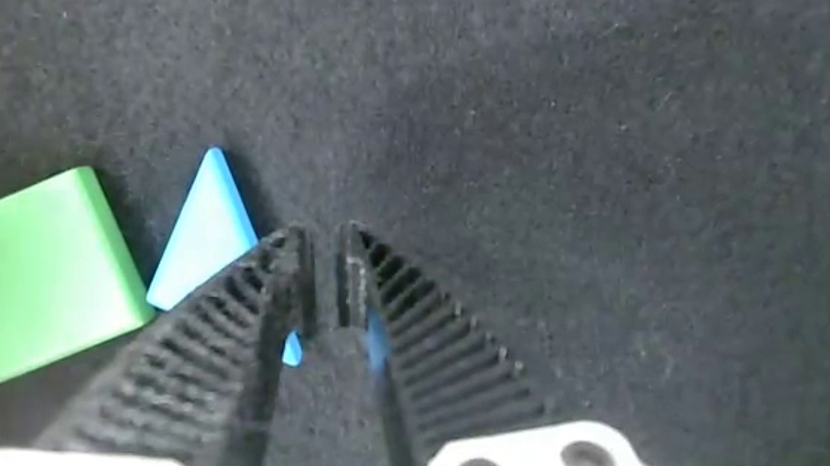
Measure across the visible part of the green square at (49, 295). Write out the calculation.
True span ≈ 3.5 cm
Edges: (8, 197), (73, 352)
Span in pixels = √((73 − 8)² + (352 − 197)²) = 168 px
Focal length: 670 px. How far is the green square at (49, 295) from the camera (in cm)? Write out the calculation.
Depth = focal length × true span ÷ span in pixels = 670 × 3.5 ÷ 168 = 14.0 cm
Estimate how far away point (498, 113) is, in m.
0.143
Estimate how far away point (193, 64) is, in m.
0.146
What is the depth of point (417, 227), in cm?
14.6
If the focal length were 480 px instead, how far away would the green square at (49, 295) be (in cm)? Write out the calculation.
Depth = focal length × true span ÷ span in pixels = 480 × 3.5 ÷ 168 = 10.0 cm
